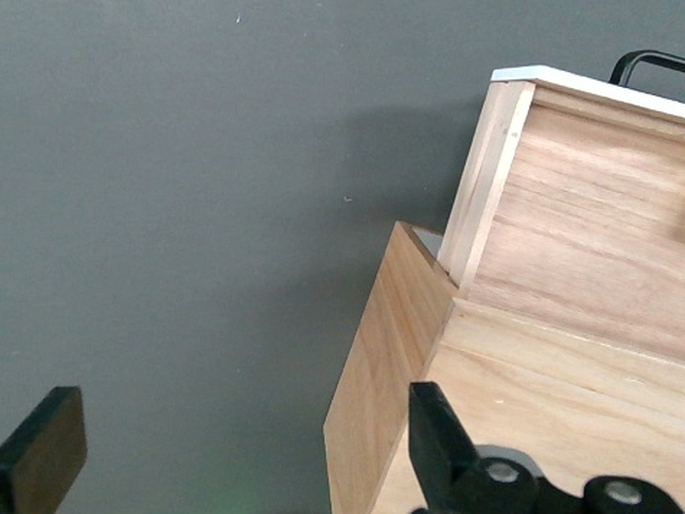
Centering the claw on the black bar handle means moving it 11 inches to the right and 6 inches up.
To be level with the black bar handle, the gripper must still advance 10 inches.
